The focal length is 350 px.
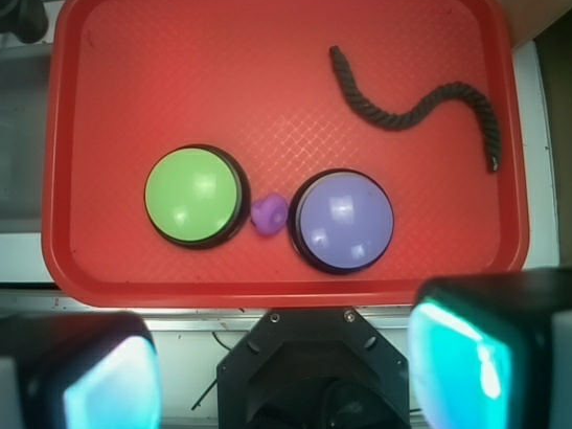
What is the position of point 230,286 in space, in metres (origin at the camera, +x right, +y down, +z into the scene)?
(-0.051, 0.066, 0.318)

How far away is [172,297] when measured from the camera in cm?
30.7

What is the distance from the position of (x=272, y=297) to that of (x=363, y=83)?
0.218 metres

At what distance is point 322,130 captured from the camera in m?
0.325

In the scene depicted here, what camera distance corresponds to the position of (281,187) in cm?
32.1

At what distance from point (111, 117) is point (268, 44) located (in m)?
0.169

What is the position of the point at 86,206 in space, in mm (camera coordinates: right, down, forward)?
(-192, -7, 324)

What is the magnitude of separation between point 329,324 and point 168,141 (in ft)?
0.736

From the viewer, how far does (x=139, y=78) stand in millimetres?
330

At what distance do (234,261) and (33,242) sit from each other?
0.213 metres

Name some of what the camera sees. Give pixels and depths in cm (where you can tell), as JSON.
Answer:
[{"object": "dark green rope", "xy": [407, 118]}, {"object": "small purple blob", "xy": [268, 215], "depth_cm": 30.7}, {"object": "red tray", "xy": [281, 293], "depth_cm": 30.7}, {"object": "green button", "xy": [191, 195], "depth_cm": 29.1}, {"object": "purple button", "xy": [340, 219], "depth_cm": 28.4}]

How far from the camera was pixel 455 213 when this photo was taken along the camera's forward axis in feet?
1.050

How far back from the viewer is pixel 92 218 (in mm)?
323

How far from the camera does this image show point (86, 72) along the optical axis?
332 mm

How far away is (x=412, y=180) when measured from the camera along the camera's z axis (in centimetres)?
32.1
